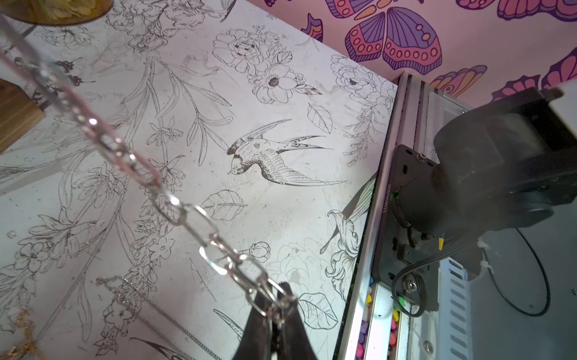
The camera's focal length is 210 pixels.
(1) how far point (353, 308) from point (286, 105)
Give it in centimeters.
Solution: 25.8 cm
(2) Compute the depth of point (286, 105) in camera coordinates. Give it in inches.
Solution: 12.6 in
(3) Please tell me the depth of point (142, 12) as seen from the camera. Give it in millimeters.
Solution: 327 mm
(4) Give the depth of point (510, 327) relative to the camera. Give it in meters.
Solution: 0.252 m
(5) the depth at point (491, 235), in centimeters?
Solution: 30.3 cm
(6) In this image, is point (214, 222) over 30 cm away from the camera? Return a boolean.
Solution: false
